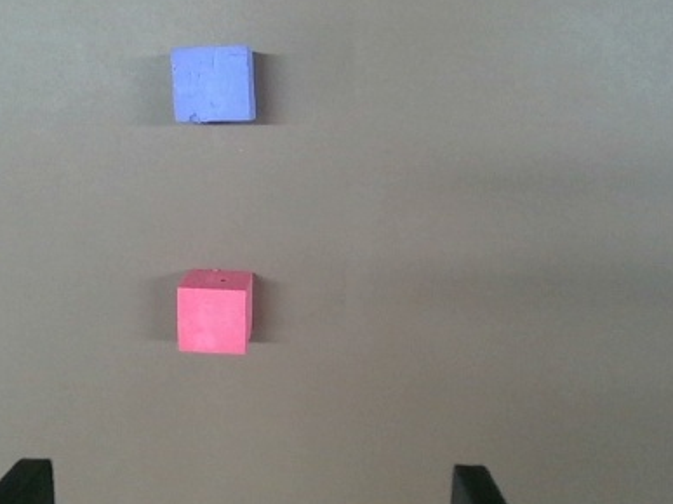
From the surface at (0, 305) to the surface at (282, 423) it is 29.7 centimeters.
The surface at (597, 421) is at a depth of 67.6 centimeters.
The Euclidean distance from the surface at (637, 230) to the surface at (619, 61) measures 15.3 centimeters.
